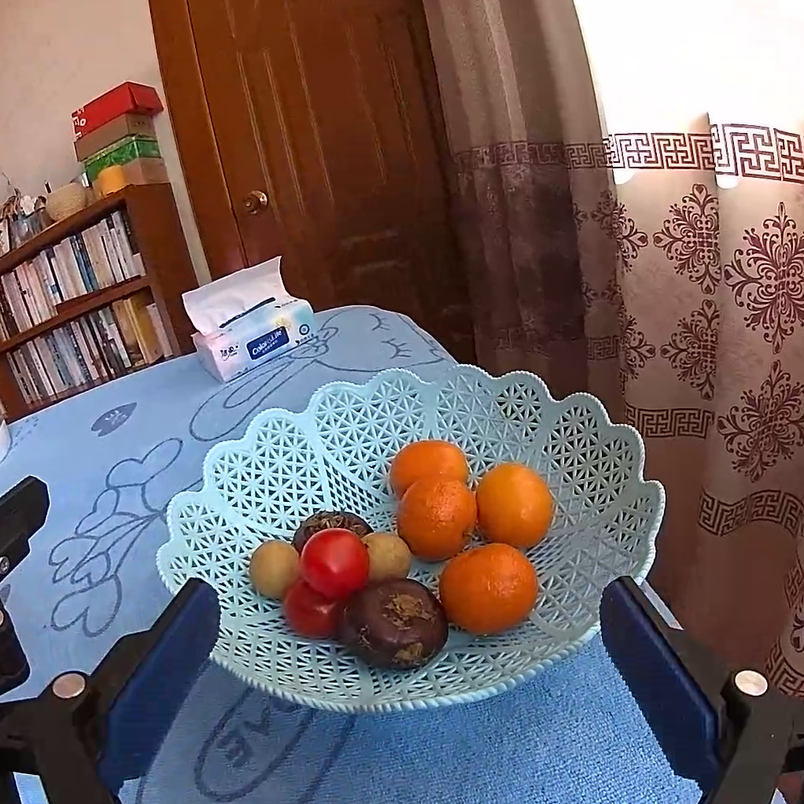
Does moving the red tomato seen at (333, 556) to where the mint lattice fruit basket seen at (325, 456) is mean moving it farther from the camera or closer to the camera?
Farther

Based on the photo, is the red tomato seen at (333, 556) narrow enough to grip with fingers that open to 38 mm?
Yes

